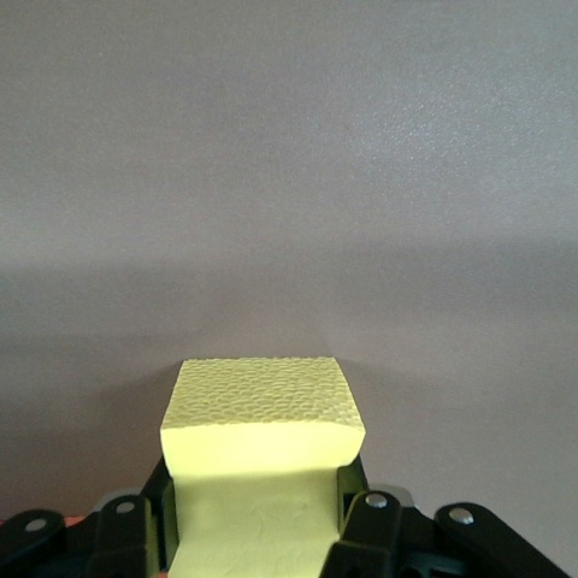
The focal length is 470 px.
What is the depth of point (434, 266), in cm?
18.6
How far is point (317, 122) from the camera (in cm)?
17.2
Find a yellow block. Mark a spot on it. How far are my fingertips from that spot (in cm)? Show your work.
Where the fingertips would meet: at (262, 460), depth ≈ 16.4 cm
Yellow block: at (259, 432), depth ≈ 12.4 cm
Forward = object depth − fingertip depth = 12.4 − 16.4 = -4.0 cm
Right of the fingertips ≈ 0.2 cm
Down from the fingertips ≈ -2.2 cm
Straight-line distance = √(forward² + right² + down²) = √((-4.0)² + 0.2² + (-2.2)²) = 4.6 cm
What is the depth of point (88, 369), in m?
0.181
